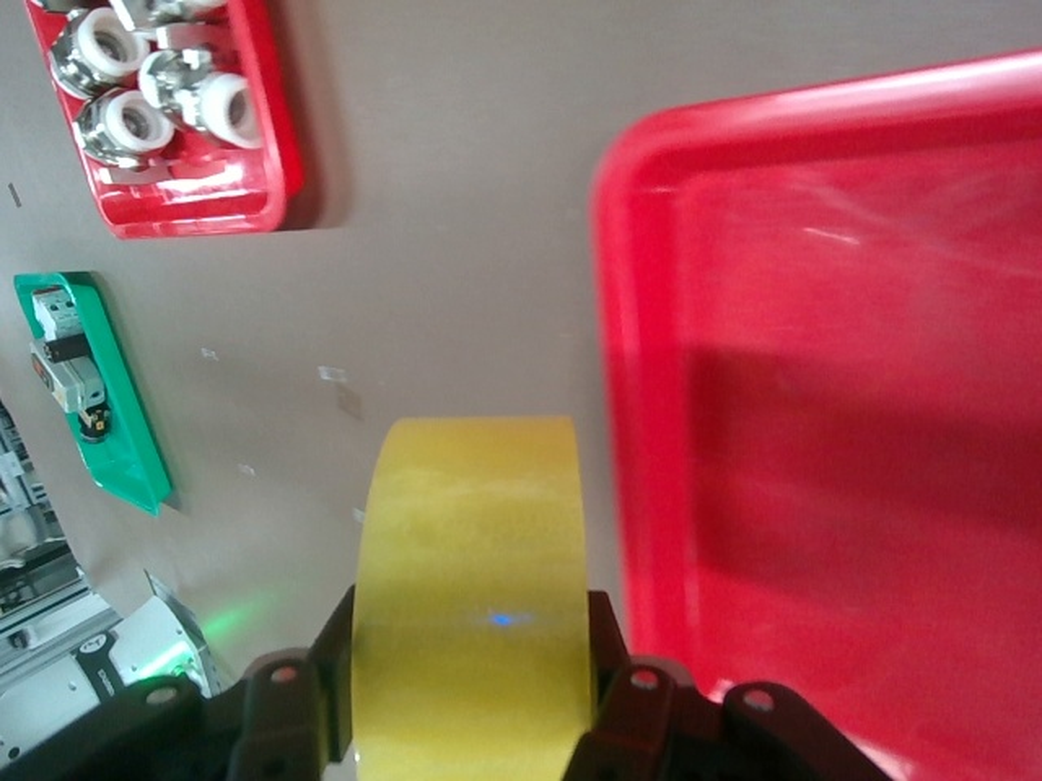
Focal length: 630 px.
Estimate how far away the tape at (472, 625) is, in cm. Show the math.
Real size ≈ 4.7 cm
Edge pixels: (357, 599), (585, 599)
Size in pixels = 585 - 357 = 228 px
Distance from the camera = focal length · real size / size in pixels = 630 · 4.7 / 228 = 13.0 cm
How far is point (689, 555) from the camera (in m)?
0.320
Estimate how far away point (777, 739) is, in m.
0.097
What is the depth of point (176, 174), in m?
0.530
